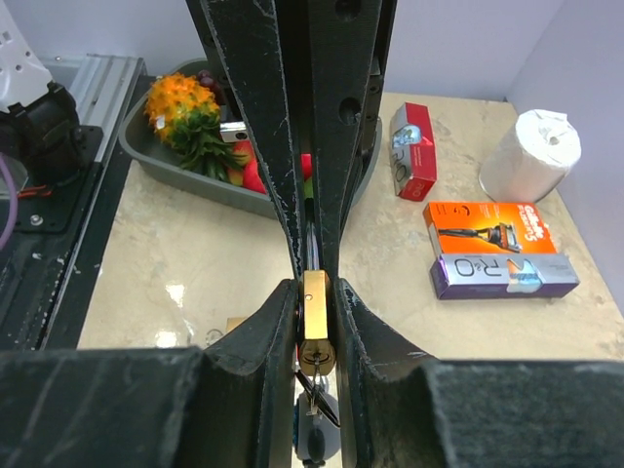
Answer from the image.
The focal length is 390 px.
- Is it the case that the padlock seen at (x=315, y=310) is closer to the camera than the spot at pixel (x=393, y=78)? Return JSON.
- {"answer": true}
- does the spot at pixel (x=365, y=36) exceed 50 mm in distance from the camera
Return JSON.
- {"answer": true}
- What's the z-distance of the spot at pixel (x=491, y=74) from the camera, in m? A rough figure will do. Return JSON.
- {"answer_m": 0.77}
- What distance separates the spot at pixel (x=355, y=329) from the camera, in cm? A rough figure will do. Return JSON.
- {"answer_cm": 9}
